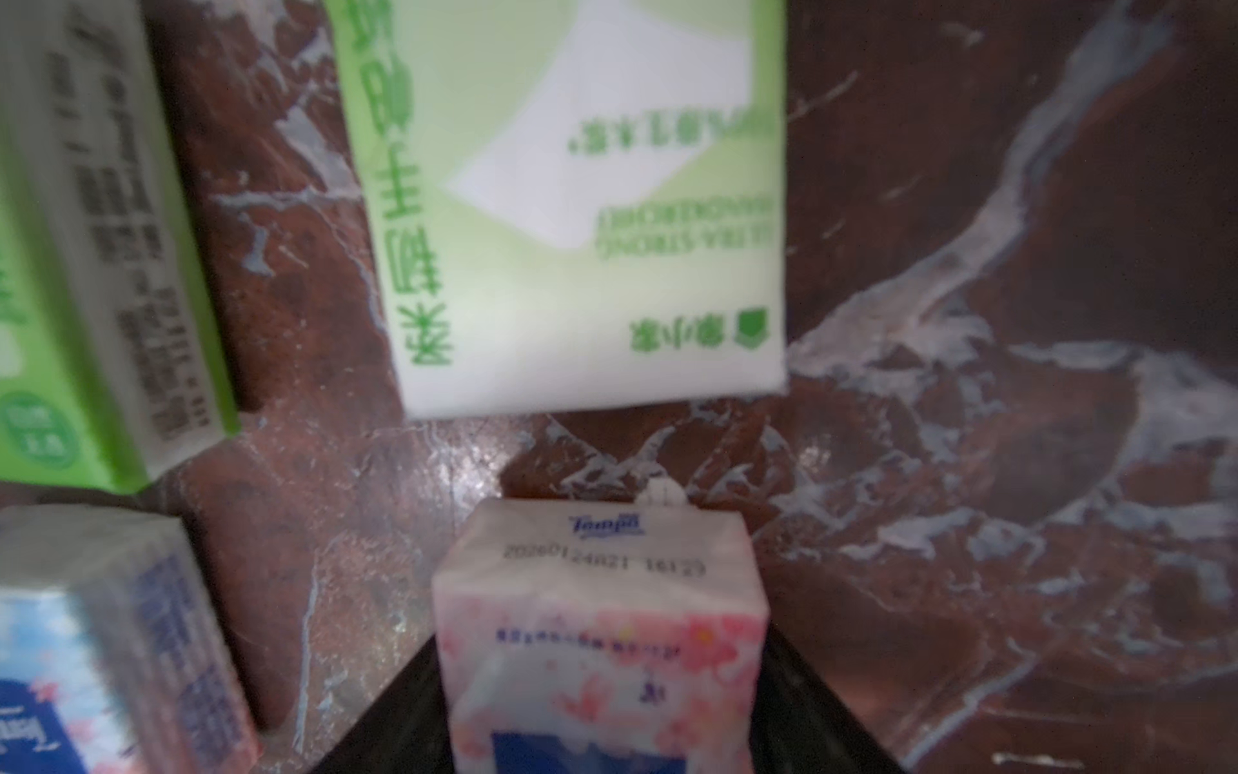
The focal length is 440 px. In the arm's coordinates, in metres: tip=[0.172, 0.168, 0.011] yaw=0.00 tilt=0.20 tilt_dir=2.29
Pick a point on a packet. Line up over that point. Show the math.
Packet: at (603, 636)
Spot straight below the gripper: (606, 637)
Offset right in the image ~ 0.003 m
Offset up in the image ~ 0.023 m
Image right, in the arm's axes = (cos(yaw), sin(yaw)) = (cos(0.00), sin(0.00)) = (1.000, 0.000)
Image up, in the arm's axes = (-sin(yaw), cos(yaw)) = (0.000, 1.000)
Move = offset right * image right + offset up * image up = 0.003 * (1.000, 0.000) + 0.023 * (0.000, 1.000) = (0.003, 0.023) m
New position = tip + move = (0.172, 0.168) + (0.003, 0.023) = (0.175, 0.191) m
Distance to move = sqrt(0.003**2 + 0.023**2) = 0.023 m
Lined up before moving (within 0.02 m)? 0.023 >= 0.02, so no
